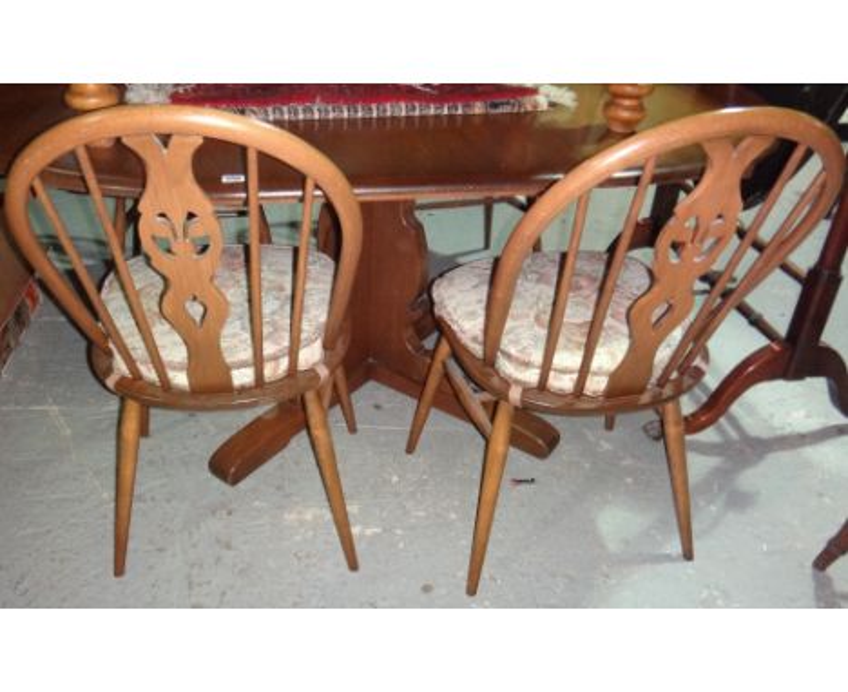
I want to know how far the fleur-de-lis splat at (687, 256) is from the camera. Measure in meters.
1.632
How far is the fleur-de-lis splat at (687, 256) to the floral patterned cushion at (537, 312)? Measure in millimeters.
346
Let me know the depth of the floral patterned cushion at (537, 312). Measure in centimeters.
191.7
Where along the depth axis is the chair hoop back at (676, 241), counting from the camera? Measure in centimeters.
172.3
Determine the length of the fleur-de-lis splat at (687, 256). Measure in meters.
0.399
